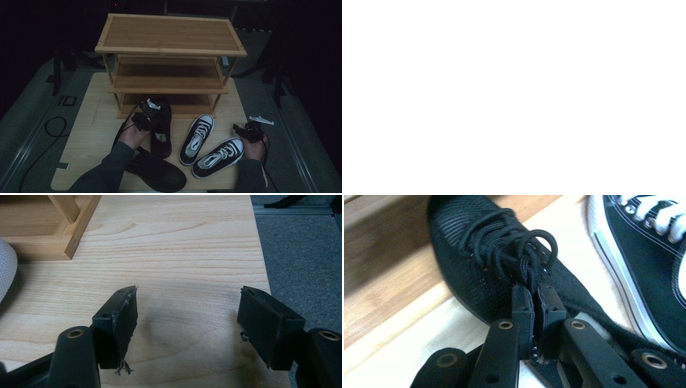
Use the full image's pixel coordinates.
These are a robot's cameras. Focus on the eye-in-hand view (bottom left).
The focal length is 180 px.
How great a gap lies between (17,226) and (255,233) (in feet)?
0.734

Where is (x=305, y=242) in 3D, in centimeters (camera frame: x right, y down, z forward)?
(71.2, -26.0, 91.5)

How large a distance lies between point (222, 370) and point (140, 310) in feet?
0.201

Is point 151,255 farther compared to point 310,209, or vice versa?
point 310,209

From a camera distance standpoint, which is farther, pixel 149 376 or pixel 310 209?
pixel 310 209

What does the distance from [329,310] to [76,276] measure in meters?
0.945

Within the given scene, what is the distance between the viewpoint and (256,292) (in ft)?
0.266

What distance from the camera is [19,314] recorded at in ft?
0.413

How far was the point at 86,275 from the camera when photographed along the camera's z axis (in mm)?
138

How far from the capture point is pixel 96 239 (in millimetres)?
158

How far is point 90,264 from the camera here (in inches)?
5.65

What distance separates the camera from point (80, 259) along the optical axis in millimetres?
148

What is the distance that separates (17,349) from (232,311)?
0.459 ft

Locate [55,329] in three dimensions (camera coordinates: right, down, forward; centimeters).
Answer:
(-7.7, 2.6, 11.7)

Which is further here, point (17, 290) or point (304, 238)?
point (304, 238)

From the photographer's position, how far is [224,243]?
0.140 m

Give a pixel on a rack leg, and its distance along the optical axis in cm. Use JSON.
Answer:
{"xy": [74, 218], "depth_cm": 15.9}

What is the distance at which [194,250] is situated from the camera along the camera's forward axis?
0.139 meters
